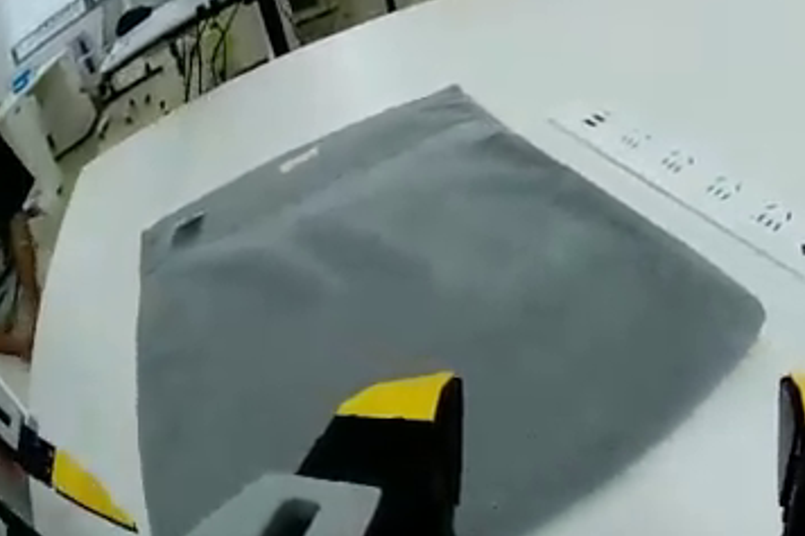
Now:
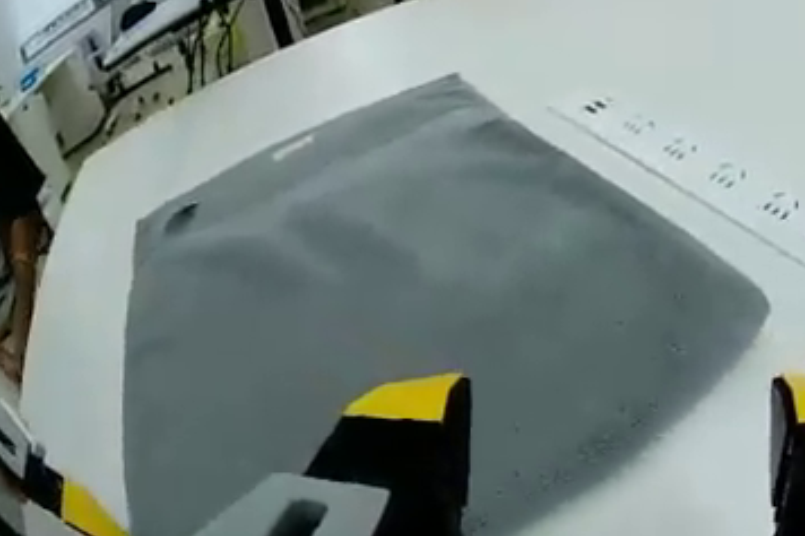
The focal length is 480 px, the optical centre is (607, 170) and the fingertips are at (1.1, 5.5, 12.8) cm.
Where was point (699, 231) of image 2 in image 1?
[698, 243]
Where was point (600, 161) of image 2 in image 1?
[600, 175]
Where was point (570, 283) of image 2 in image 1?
[572, 296]
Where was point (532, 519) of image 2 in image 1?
[539, 523]
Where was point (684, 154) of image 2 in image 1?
[681, 167]
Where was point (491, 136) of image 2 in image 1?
[496, 150]
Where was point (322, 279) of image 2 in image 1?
[332, 290]
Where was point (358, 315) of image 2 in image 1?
[371, 326]
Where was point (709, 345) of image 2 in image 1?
[706, 354]
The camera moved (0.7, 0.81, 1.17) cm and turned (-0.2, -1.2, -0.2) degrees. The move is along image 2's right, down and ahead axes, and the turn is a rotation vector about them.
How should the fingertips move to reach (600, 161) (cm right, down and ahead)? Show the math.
Same point in image 1: (600, 175)
Lens distortion: too large to triangulate
Depth by eye ≈ 32.2 cm
Right of the camera = (x - centre x) · depth / focal length = (600 - 607) · 32.2 / 480 = -0.5 cm
Down from the camera = (y - centre y) · depth / focal length = (161 - 170) · 32.2 / 480 = -0.6 cm
From the fingertips = (right, down, depth) - fingertips = (-0.5, -0.6, 32.2) - (1.1, 5.5, 12.8) = (-1.6, -6.1, 19.4) cm
Between the fingers? no
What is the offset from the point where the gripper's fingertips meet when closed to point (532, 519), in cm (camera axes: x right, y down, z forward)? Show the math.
Same point in image 1: (539, 523)
Lens distortion: too large to triangulate
Depth by eye ≈ 14.4 cm
Right of the camera ≈ -2.8 cm
Down from the camera ≈ 13.2 cm
From the fingertips = (right, down, depth) - fingertips = (-2.8, 13.2, 14.4) - (1.1, 5.5, 12.8) = (-3.9, 7.7, 1.6) cm
Between the fingers? no
